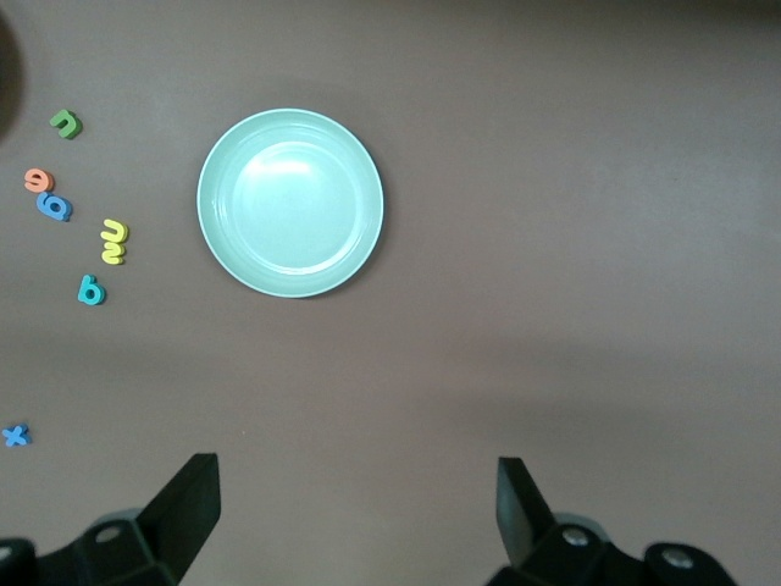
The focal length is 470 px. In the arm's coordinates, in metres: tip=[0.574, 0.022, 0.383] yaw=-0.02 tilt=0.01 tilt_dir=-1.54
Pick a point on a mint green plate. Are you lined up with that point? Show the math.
Mint green plate: pixel (288, 186)
Where the gripper would land: (380, 304)
Offset right in the image ≈ -0.100 m
Offset up in the image ≈ 0.134 m
Image right, in the arm's axes = (cos(yaw), sin(yaw)) = (cos(-0.02), sin(-0.02)) = (1.000, -0.020)
Image up, in the arm's axes = (-sin(yaw), cos(yaw)) = (0.020, 1.000)
Move = offset right × image right + offset up × image up = -0.100 × (1.000, -0.020) + 0.134 × (0.020, 1.000) = (-0.097, 0.136) m
Goal = tip + move = (0.574, 0.022) + (-0.097, 0.136) = (0.477, 0.158) m
Distance to move = √((-0.097)² + 0.136²) = 0.167 m
Lined up (within 0.02 m)? 0.167 ≥ 0.02, so no
